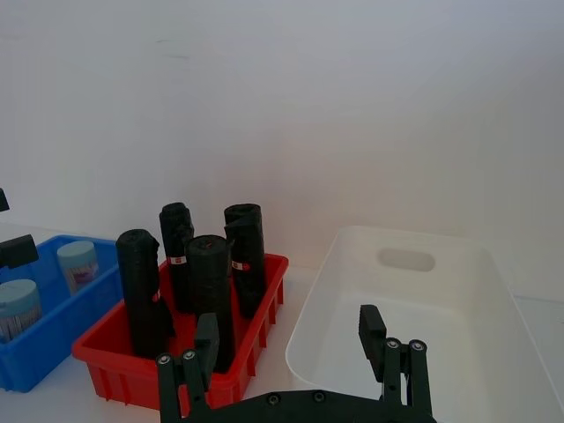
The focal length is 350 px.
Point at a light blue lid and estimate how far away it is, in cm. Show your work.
Position in the image: (18, 294)
Edges: (19, 279), (19, 313)
Size in the image = 313 - 279 = 34 px
True size ≈ 4.3 cm
Depth = focal length * true size / size in the image = 350 * 4.3 / 34 = 44.3 cm
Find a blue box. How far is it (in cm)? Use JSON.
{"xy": [28, 357], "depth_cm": 37.1}
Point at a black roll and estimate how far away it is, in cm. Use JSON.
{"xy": [150, 317], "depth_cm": 38.8}
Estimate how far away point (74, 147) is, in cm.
66.4
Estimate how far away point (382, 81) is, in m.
0.471
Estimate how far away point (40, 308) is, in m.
0.448
